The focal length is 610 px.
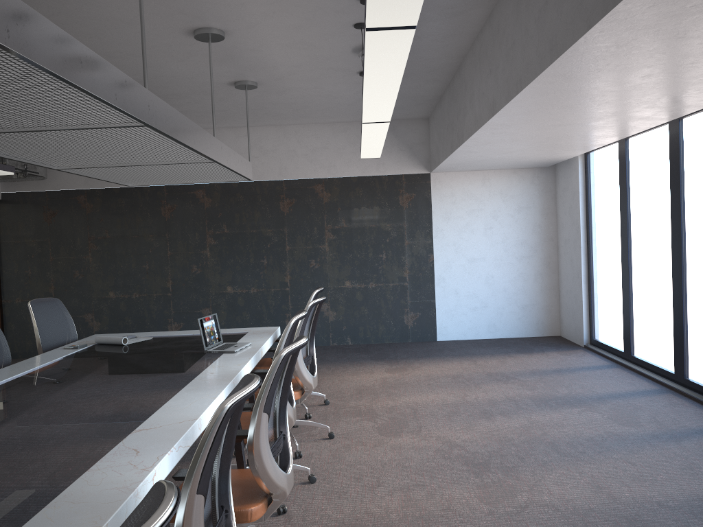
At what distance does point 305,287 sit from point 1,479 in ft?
22.7

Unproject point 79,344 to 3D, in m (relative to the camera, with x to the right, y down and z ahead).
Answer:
(-2.50, 0.75, 5.58)

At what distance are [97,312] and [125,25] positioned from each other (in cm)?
563

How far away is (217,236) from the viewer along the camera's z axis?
9.21 meters

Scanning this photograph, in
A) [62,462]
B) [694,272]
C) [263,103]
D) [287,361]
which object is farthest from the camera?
[263,103]

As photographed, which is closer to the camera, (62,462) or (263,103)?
(62,462)

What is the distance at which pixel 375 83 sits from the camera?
3.32 metres

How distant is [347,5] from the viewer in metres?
4.54

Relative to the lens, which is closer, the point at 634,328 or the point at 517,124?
the point at 517,124

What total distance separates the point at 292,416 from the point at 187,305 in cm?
585

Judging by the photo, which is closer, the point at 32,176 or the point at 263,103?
the point at 263,103

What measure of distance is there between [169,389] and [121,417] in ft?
1.89

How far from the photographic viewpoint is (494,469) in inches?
163

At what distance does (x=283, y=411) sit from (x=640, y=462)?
104 inches

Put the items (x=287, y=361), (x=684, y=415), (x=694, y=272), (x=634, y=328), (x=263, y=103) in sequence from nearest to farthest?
(x=287, y=361) < (x=684, y=415) < (x=694, y=272) < (x=634, y=328) < (x=263, y=103)

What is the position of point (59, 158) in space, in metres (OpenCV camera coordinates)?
(-2.21, -0.79, 4.61)

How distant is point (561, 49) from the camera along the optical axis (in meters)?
3.25

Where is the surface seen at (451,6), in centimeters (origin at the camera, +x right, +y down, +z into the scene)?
(76, -197, 466)

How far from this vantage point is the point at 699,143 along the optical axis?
5.43 m

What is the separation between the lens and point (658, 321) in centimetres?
634

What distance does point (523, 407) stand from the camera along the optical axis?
5.57m

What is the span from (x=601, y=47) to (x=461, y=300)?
631cm

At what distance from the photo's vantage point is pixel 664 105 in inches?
187
